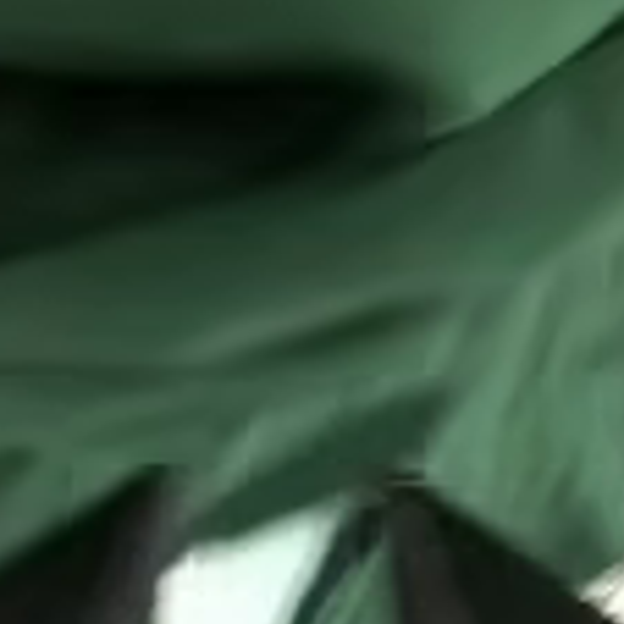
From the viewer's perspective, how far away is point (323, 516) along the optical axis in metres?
0.42

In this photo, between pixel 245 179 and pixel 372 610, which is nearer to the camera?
pixel 245 179

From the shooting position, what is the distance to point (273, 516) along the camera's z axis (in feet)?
1.27

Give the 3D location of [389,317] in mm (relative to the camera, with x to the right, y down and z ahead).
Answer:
(22, 2, 386)

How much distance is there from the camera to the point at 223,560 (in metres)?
0.39

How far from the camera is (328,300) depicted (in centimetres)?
35.7

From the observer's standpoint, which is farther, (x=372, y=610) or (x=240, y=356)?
(x=372, y=610)

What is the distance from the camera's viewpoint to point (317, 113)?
0.34 meters

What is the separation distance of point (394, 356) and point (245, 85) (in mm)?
120

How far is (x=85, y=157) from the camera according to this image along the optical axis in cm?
29.2

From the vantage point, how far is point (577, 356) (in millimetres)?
489

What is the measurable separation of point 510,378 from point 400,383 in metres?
0.06

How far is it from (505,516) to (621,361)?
7.7 centimetres

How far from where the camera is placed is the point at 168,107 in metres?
0.30

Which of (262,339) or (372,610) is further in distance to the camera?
(372,610)

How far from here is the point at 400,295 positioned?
1.244 feet

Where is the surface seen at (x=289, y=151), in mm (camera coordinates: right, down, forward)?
(-6, -40, 334)

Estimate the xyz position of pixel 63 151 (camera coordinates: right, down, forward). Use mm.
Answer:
(-54, -35, 288)

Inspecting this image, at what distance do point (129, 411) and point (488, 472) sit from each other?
0.18m

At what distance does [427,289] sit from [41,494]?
0.13 meters

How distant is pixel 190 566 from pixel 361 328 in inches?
3.30
